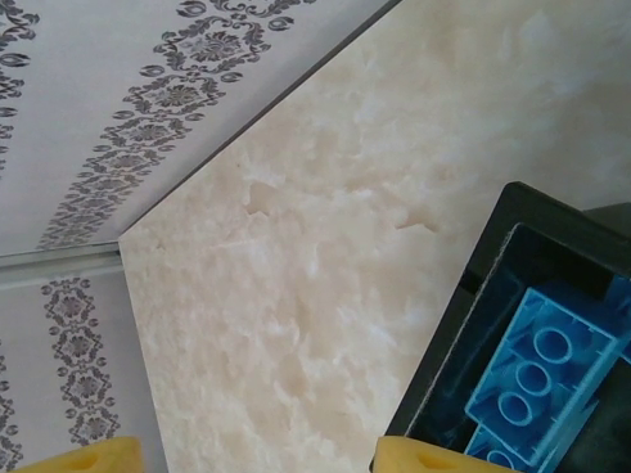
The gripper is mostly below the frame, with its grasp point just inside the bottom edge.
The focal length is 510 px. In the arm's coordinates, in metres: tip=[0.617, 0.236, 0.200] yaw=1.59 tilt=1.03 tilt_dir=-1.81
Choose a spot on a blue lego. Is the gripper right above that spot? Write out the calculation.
Blue lego: at (564, 341)
Where the gripper would land: (607, 326)
Offset right in the picture: about -0.013 m
Offset up in the picture: about -0.010 m
Picture right, in the arm's axes = (cos(yaw), sin(yaw)) = (cos(1.59), sin(1.59)) = (-0.019, 1.000)
Picture up, in the arm's axes = (-sin(yaw), cos(yaw)) = (-1.000, -0.019)
Move = offset right * picture right + offset up * picture up = -0.013 * (-0.019, 1.000) + (-0.010) * (-1.000, -0.019) = (0.010, -0.013) m
Target = tip + move = (0.617, 0.236) + (0.010, -0.013) = (0.627, 0.223) m
Length of the move = sqrt(0.010^2 + (-0.013)^2) = 0.016 m
Lined up (within 0.02 m)? 0.016 < 0.02, so yes
